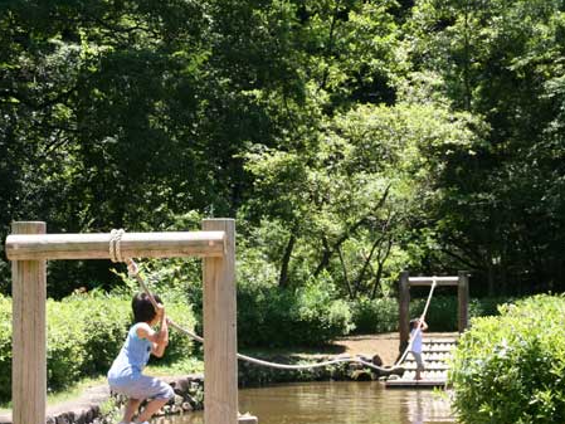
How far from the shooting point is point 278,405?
64.4 feet

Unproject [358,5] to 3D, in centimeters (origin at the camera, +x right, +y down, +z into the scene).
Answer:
(239, -653, 3504)

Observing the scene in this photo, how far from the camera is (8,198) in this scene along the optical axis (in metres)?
25.8

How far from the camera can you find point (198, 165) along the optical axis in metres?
28.4

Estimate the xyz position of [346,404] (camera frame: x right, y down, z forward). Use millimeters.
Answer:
(1151, 3451, 19677)

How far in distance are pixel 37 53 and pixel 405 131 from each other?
32.7 ft

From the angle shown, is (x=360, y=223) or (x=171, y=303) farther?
(x=360, y=223)

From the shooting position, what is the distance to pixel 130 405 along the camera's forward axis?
1015 centimetres

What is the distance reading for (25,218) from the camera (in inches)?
1034

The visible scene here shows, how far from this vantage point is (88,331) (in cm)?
1809

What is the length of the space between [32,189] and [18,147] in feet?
4.89

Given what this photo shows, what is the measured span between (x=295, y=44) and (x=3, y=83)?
27.1 feet

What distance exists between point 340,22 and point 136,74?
33.2 ft

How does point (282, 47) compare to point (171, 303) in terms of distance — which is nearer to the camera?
point (171, 303)

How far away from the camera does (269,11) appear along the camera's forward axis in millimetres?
30985

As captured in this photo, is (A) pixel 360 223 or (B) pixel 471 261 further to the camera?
(B) pixel 471 261

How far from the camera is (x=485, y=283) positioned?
127ft

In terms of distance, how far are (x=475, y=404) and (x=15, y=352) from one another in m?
3.91

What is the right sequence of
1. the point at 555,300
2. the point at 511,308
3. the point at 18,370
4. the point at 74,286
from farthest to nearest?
the point at 74,286 > the point at 555,300 > the point at 511,308 > the point at 18,370

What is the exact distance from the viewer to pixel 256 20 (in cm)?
3043

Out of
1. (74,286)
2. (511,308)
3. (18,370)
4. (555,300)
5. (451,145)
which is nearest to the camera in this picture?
(18,370)

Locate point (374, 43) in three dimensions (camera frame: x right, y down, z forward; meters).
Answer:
(2.93, -5.38, 35.29)

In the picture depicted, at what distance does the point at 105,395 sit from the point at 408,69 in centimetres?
2246
